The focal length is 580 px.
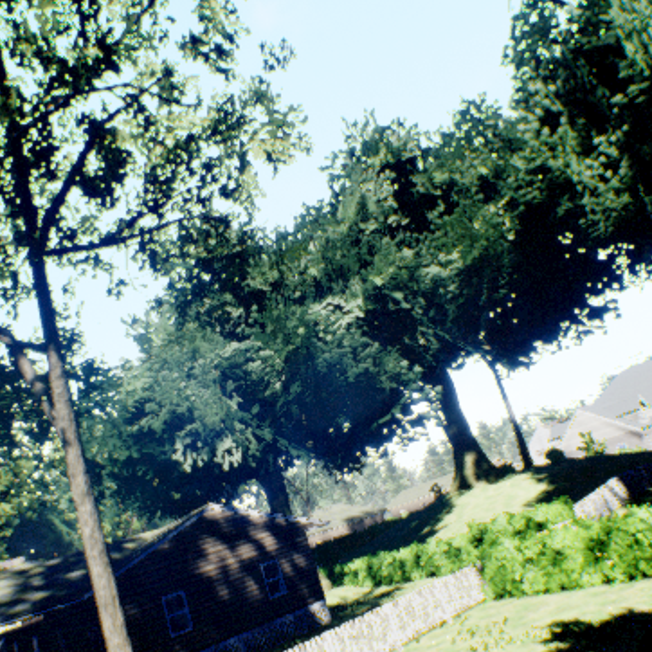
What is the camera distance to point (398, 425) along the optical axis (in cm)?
3579

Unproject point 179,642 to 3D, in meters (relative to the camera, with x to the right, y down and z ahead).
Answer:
(-5.92, 12.74, 21.43)

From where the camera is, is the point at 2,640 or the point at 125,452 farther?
the point at 2,640

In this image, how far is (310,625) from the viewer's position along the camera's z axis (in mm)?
25500

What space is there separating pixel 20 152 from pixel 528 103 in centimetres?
2421

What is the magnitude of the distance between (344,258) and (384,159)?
573 inches

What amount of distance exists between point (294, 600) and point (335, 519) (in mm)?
50473

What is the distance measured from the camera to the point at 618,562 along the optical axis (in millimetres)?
16852

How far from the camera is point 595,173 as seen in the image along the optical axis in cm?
2399

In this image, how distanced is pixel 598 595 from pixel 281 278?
86.7 feet

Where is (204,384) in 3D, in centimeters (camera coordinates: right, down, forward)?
(-717, 355, 3287)

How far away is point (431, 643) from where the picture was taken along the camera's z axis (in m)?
16.4

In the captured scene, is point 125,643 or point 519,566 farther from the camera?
point 519,566

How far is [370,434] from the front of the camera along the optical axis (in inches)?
1418

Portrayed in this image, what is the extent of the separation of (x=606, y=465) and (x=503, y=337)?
11.2 m

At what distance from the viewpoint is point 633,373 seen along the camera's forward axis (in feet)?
257

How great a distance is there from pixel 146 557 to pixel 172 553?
1128 mm

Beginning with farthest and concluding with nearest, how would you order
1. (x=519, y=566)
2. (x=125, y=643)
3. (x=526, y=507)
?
1. (x=526, y=507)
2. (x=519, y=566)
3. (x=125, y=643)

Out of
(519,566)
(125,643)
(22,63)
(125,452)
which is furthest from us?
(125,452)

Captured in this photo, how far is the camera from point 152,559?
22378 mm

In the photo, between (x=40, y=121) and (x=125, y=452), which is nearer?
(x=40, y=121)

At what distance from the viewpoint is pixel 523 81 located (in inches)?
1249

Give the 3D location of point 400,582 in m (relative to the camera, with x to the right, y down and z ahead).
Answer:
(4.30, 15.16, 32.69)
